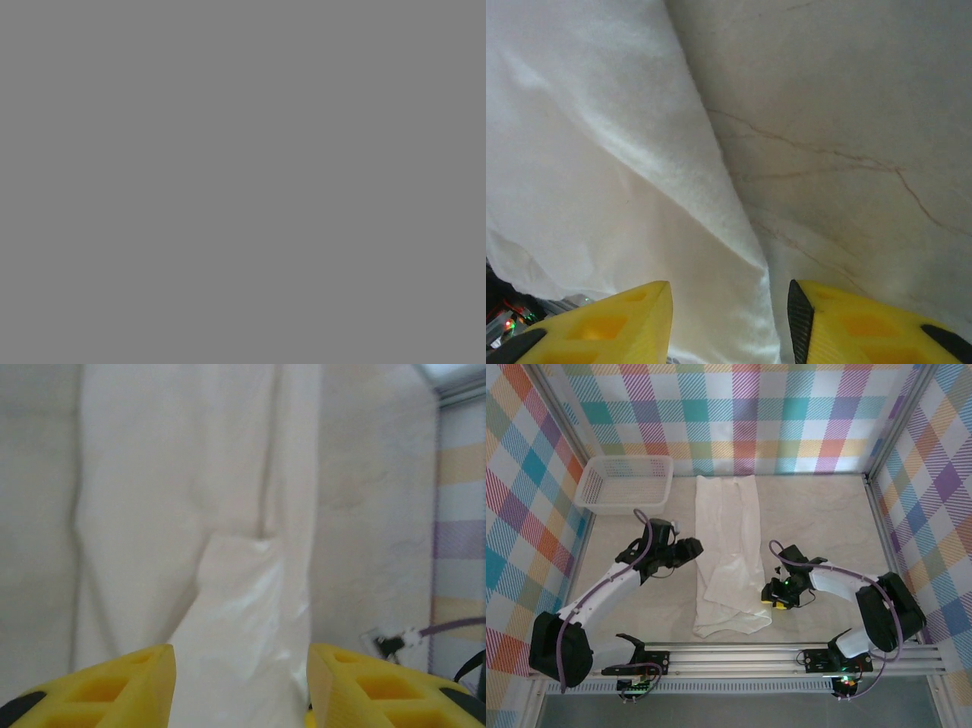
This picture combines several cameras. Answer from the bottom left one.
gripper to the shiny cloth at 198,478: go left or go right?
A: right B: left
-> B
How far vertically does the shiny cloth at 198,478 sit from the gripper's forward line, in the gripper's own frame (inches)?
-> 0.5 inches up
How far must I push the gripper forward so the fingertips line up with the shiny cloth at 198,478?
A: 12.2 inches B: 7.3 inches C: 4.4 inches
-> B
